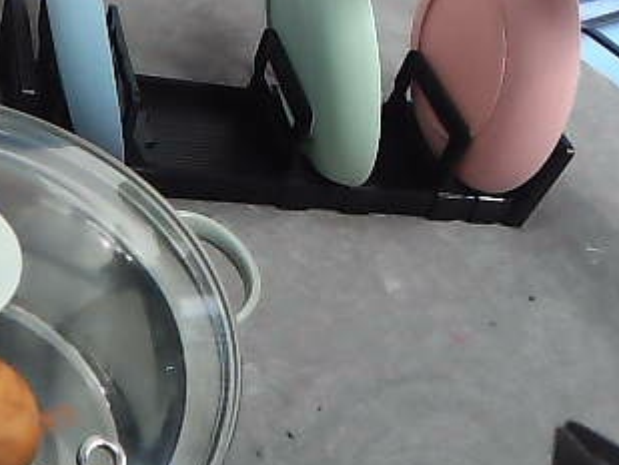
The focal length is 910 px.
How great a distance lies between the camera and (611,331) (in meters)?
0.69

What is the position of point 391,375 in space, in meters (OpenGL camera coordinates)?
(0.051, -0.089, -0.571)

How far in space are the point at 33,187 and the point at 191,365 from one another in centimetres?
11.6

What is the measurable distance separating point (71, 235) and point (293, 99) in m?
0.27

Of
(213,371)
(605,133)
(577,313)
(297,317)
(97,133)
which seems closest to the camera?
(213,371)

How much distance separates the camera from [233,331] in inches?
14.05

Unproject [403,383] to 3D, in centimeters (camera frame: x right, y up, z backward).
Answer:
(5.8, -9.4, -57.0)

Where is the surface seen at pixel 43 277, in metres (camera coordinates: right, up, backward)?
(-0.126, -0.021, -0.421)

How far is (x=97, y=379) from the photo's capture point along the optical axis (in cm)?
42.6

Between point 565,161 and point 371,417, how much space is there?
27.1 cm

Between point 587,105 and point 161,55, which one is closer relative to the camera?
point 161,55

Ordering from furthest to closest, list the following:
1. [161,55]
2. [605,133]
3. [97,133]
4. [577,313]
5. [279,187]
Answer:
[605,133], [161,55], [577,313], [279,187], [97,133]

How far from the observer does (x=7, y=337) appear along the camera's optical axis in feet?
1.40

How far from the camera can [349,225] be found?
0.67 meters

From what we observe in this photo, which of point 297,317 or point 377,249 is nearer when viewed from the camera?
point 297,317

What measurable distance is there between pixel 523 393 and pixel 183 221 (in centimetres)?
30.8

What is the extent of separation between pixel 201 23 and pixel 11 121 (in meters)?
0.43

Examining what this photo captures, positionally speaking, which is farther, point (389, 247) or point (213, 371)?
point (389, 247)

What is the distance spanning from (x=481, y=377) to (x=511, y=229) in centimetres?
17.4

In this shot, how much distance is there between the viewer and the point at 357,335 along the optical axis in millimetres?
586

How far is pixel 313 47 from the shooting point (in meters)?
0.58

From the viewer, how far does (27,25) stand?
1.954 ft

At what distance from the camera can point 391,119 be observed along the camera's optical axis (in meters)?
0.75
